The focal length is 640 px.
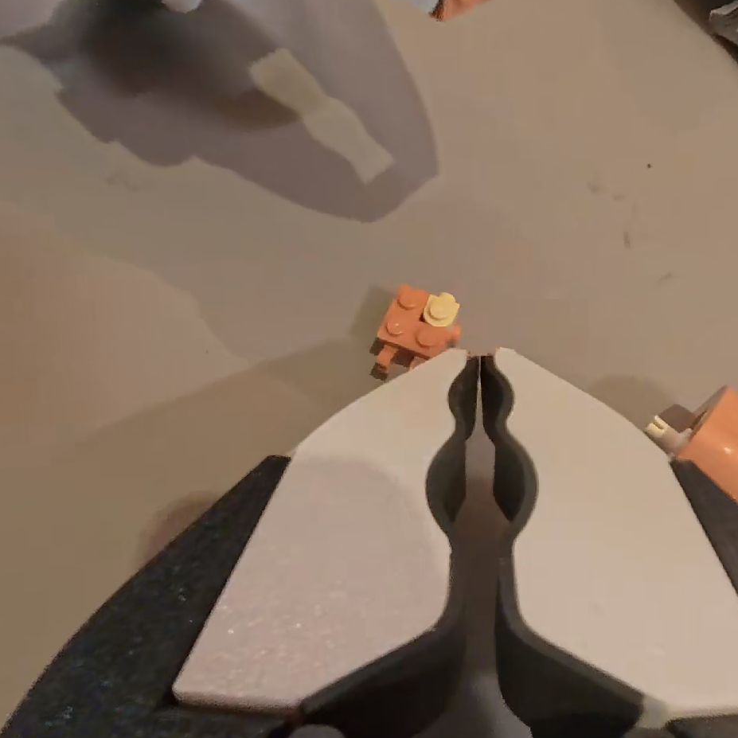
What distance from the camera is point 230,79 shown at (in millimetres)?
211

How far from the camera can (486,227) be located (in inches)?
7.21

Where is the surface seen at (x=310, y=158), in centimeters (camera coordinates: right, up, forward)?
(-1.5, 6.1, 19.7)

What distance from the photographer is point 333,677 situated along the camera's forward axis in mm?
66

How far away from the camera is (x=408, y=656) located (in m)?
0.07

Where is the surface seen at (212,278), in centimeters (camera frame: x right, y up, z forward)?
(-4.0, 2.4, 18.4)

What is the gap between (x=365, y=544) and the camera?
81mm

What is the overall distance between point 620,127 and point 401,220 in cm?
7.6

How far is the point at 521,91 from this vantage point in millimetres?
201

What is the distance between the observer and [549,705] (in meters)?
0.07

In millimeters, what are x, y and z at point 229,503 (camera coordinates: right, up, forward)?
(-18, -18, 91)

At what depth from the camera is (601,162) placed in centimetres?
18.8

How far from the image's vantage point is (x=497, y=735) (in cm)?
13.3
